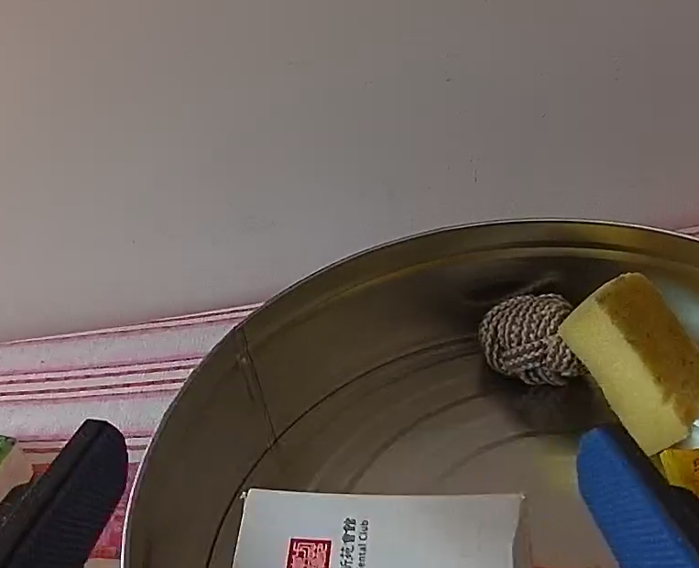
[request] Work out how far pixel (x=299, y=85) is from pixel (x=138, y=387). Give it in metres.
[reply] 0.175
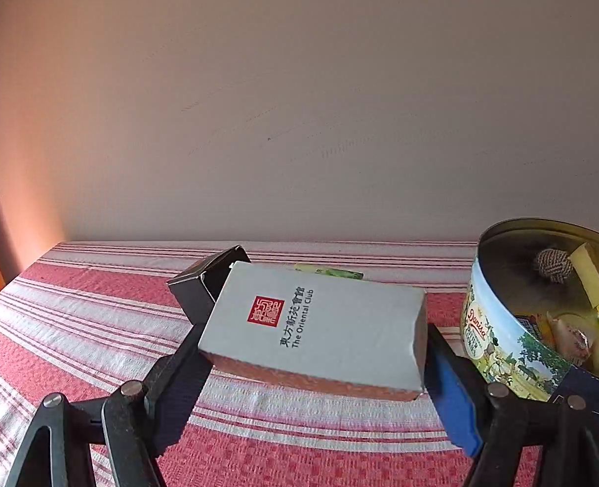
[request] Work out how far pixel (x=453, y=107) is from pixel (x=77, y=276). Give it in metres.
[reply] 0.548
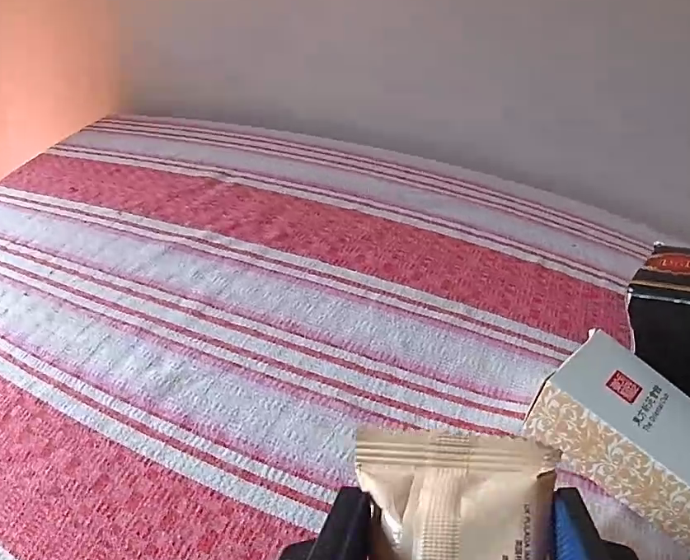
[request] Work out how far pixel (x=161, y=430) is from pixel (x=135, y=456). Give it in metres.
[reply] 0.014
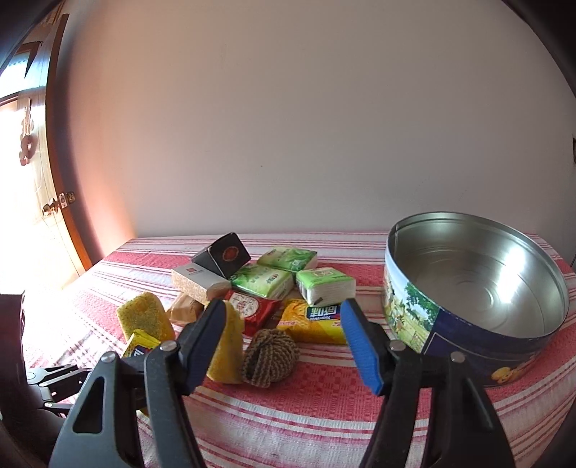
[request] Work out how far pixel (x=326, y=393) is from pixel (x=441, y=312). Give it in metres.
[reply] 0.107
